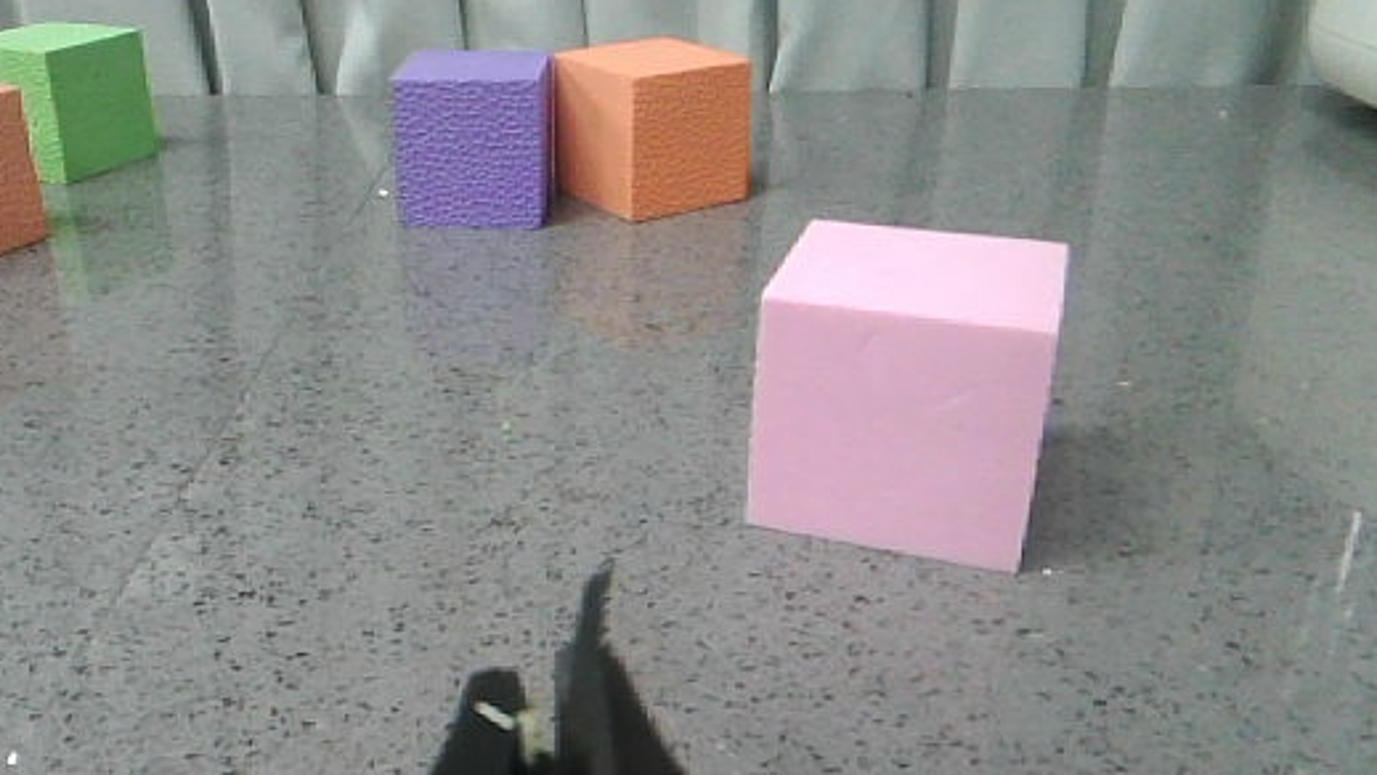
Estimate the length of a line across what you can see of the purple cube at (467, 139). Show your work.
True size ≈ 6.2 cm
Opposite edges: (396, 139), (550, 139)
Size in the image = 550 − 396 = 154 px
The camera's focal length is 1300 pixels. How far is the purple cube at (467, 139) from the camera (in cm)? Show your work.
Depth = focal length × true size ÷ size in the image = 1300 × 6.2 ÷ 154 = 52.3 cm
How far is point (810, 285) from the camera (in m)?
0.296
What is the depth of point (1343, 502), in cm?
32.0
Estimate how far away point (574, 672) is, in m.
0.111
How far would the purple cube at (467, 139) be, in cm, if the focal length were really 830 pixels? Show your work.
Depth = focal length × true size ÷ size in the image = 830 × 6.2 ÷ 154 = 33.4 cm
